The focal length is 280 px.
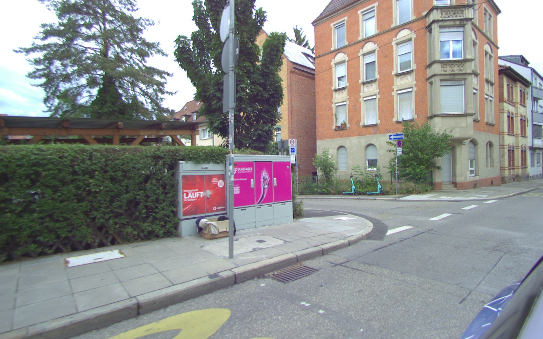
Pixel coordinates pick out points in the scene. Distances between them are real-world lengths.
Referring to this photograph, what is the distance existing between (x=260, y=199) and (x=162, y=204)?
234 cm

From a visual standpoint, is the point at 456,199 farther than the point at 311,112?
No

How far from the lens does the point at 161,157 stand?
589 cm

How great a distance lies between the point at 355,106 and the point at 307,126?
728cm

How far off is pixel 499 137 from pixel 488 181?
4779 mm

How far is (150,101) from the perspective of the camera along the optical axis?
27.9 m

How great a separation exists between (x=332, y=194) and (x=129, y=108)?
59.1 feet

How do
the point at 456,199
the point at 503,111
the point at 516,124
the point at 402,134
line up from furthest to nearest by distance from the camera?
the point at 516,124 > the point at 503,111 > the point at 402,134 > the point at 456,199

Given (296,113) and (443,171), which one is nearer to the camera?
(443,171)

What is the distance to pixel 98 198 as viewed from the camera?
16.4ft

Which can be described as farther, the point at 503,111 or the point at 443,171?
the point at 503,111

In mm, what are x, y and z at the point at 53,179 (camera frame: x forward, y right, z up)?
(4545, -3466, -207)

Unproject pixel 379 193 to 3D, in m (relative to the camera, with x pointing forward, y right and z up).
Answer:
(16.49, 6.58, -1.53)

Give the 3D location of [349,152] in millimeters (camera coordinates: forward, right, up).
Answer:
(22299, 6512, 1088)

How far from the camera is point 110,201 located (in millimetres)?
5219

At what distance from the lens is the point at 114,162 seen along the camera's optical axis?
513cm

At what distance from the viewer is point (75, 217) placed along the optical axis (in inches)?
220

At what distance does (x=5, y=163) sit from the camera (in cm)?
413

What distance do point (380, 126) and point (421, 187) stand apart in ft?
19.0

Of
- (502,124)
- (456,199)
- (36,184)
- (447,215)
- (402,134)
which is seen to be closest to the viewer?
(36,184)

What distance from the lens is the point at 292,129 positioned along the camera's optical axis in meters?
26.9

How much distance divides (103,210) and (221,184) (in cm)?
238

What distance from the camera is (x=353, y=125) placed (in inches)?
865
